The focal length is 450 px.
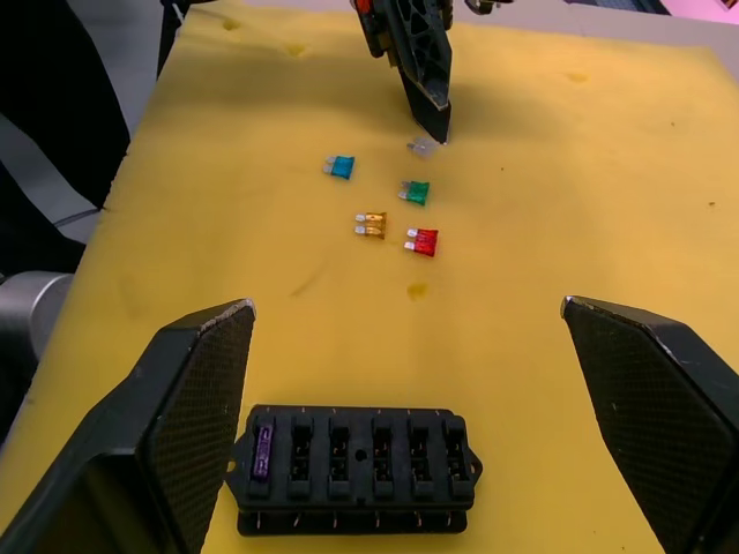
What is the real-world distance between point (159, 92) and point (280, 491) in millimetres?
309

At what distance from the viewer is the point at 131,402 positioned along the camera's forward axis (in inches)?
2.38

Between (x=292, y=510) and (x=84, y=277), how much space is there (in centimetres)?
17.6

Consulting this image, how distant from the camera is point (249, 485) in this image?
166 millimetres

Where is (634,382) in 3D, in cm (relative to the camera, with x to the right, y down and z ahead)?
(4.6, 1.8, 7.7)

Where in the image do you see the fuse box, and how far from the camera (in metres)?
[359,466], 0.175 metres

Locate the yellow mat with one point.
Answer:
(601,196)

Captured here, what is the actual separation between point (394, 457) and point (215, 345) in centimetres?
12.1

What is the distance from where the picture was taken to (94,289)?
247mm

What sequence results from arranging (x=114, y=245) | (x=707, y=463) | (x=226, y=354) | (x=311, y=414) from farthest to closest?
1. (x=114, y=245)
2. (x=311, y=414)
3. (x=226, y=354)
4. (x=707, y=463)

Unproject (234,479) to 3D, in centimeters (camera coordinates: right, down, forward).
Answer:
(-5.2, 7.9, 17.4)

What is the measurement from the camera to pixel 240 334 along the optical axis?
94 millimetres

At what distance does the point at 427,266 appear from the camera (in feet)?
0.901

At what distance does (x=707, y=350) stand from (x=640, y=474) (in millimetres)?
24

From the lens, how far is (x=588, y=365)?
0.311 ft

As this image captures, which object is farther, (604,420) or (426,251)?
(426,251)

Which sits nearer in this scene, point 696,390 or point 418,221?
point 696,390

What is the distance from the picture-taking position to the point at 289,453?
0.175m

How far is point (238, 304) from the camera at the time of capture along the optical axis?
0.096 meters
